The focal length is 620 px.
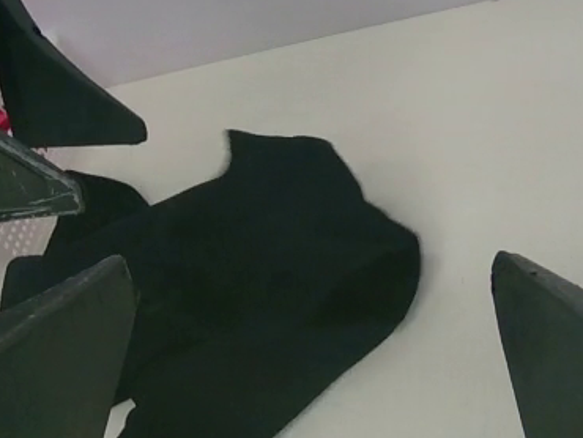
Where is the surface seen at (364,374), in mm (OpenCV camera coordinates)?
(53, 110, 439)

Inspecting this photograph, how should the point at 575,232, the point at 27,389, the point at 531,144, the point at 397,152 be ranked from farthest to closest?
1. the point at 397,152
2. the point at 531,144
3. the point at 575,232
4. the point at 27,389

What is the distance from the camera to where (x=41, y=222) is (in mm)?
727

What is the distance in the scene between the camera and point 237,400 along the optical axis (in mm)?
448

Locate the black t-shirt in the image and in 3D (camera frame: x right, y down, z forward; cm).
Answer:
(271, 267), at (-1.6, 3.9, 50.6)

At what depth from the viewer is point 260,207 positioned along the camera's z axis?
0.552 m

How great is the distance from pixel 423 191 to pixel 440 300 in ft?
0.330

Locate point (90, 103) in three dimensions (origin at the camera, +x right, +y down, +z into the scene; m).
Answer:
(-0.109, -0.063, 0.338)

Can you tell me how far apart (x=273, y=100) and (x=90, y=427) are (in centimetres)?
56.7

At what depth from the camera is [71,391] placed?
0.114 meters

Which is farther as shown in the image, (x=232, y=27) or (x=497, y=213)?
(x=232, y=27)

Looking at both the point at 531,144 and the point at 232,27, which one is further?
the point at 232,27

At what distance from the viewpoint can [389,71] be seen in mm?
599

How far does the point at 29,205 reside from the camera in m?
0.253

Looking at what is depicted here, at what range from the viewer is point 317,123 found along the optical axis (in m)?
0.609

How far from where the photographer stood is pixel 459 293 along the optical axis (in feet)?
1.430

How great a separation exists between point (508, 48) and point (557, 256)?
21.9cm

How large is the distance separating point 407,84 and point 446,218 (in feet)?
0.540
